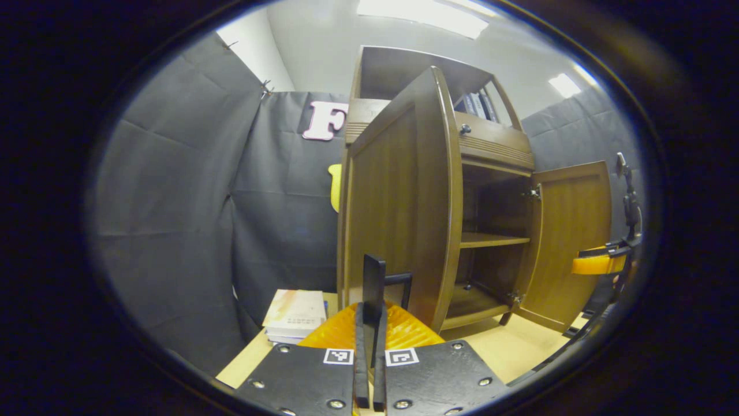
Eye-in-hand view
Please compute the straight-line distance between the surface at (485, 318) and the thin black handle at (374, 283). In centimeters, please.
about 64.3 cm

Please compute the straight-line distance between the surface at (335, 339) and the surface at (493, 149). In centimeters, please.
about 60.9 cm

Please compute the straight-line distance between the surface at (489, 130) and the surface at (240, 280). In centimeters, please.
about 136.4 cm

